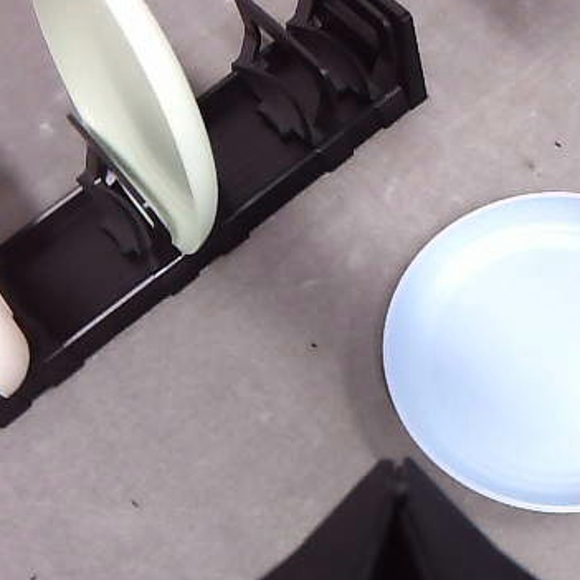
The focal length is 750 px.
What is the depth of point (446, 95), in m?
0.548
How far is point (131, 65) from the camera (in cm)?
46.8
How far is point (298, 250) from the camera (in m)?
0.517
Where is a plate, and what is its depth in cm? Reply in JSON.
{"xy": [560, 334], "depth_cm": 45.3}
